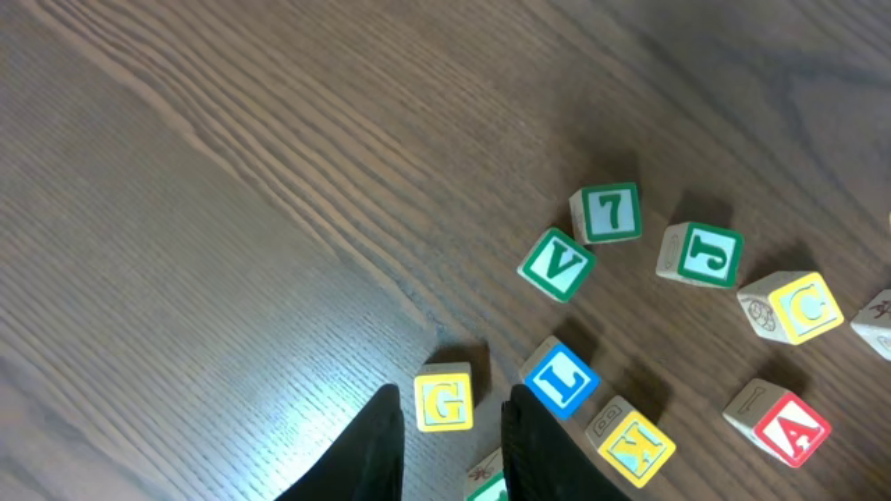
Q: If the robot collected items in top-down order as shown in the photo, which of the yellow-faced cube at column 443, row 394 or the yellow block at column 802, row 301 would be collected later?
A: the yellow-faced cube
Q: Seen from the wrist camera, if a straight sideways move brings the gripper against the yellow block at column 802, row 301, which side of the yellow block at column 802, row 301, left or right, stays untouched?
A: right
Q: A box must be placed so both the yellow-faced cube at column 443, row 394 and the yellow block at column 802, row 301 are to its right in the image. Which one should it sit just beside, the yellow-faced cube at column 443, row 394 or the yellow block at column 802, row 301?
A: the yellow-faced cube
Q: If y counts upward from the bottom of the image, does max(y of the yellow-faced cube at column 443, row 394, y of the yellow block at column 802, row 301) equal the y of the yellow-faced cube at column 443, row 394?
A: no
